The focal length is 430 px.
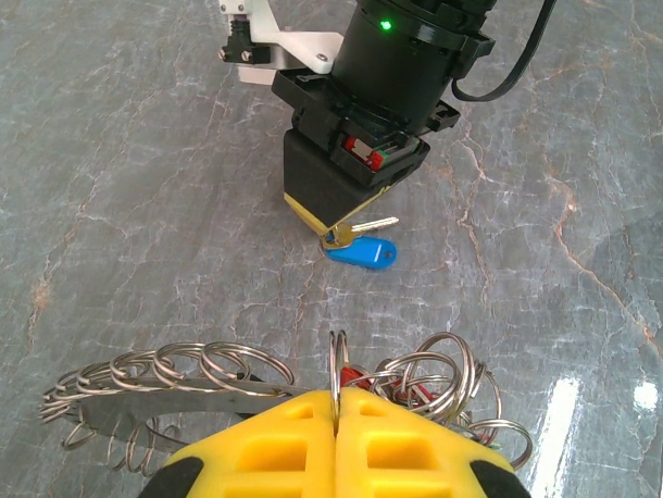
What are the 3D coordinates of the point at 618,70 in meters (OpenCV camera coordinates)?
(0.259, -0.161, 0.385)

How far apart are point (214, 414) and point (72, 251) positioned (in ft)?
0.488

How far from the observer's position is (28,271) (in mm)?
272

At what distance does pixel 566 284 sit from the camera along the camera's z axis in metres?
0.272

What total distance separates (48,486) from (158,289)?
0.114 meters

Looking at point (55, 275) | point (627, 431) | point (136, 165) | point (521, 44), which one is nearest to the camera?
point (627, 431)

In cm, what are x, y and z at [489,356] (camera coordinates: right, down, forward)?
(9.2, 6.2, 24.7)

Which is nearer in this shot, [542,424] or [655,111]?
[542,424]

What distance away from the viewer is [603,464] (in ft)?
0.716

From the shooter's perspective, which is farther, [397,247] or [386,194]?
[386,194]

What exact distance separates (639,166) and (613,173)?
0.023 metres

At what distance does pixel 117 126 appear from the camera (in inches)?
13.41

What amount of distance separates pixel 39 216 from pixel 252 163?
152 millimetres

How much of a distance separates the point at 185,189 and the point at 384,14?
0.619 ft

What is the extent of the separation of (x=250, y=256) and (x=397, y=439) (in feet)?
0.722

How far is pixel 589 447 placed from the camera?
0.222 m

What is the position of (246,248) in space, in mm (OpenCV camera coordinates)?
(-56, 0, 283)

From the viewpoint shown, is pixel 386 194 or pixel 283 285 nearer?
pixel 283 285

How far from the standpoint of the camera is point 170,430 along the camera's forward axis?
224 mm

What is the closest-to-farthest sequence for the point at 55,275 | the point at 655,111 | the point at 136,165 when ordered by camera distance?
the point at 55,275
the point at 136,165
the point at 655,111

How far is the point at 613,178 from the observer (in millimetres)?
318

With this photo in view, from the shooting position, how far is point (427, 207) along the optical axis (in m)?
0.303

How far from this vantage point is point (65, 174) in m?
0.314
